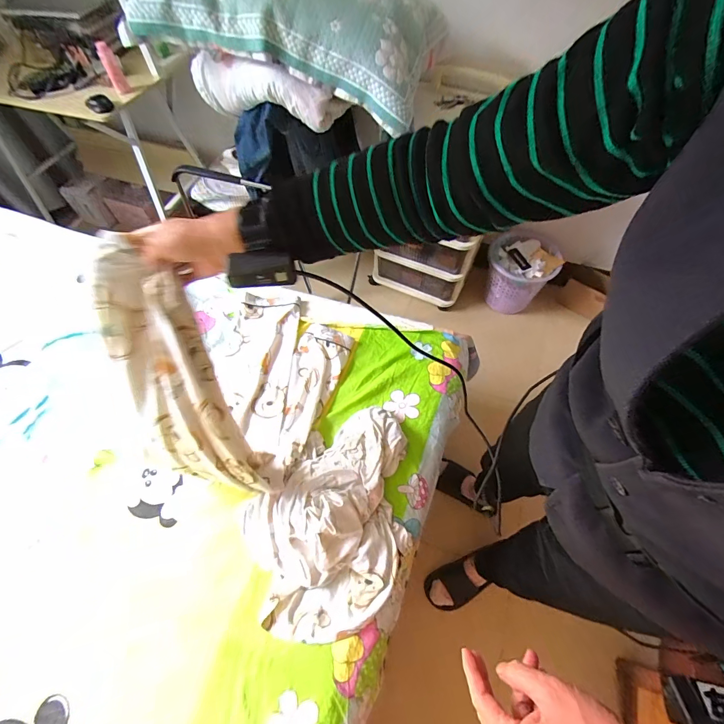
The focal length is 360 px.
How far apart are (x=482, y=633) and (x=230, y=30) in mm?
1853

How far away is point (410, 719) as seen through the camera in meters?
1.096

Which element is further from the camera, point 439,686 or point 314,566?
point 439,686

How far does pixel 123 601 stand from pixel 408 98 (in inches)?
48.96

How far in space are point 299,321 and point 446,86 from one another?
35.62 inches

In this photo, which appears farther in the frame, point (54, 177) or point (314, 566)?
point (54, 177)

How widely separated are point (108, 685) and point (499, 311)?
174.6 centimetres

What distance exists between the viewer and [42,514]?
2.582ft

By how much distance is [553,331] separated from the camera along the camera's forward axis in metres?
1.715

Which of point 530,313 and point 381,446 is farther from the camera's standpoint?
point 530,313

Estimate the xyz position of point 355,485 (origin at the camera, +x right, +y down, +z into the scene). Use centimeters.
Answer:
(-1.3, 25.0, 73.6)

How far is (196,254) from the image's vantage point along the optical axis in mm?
419

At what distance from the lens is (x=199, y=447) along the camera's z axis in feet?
1.909

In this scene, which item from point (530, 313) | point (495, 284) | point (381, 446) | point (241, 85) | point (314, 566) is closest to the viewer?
point (314, 566)

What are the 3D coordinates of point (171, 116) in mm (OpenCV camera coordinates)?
(-820, -1057, 1569)

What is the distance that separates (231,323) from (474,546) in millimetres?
1093

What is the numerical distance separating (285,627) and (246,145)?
47.80 inches

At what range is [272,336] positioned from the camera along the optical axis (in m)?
0.991

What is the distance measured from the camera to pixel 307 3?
80.0cm

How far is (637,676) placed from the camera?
0.979 m

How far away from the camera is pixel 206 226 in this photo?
1.307ft

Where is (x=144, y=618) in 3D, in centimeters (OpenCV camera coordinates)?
(-41.5, 48.9, 69.6)

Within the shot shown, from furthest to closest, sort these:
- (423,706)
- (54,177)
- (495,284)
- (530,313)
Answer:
(54,177)
(530,313)
(495,284)
(423,706)
